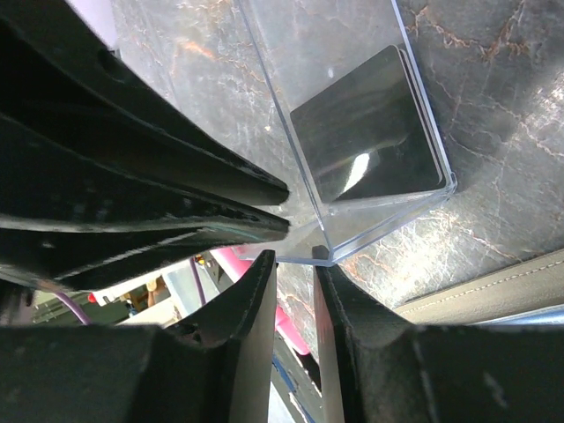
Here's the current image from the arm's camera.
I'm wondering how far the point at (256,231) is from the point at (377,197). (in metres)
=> 0.075 metres
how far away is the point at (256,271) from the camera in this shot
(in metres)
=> 0.116 metres
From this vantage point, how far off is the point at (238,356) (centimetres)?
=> 5.6 centimetres
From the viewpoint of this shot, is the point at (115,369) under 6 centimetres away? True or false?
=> true
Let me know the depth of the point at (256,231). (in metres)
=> 0.135 metres
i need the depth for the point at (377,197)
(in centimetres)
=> 18.3 centimetres
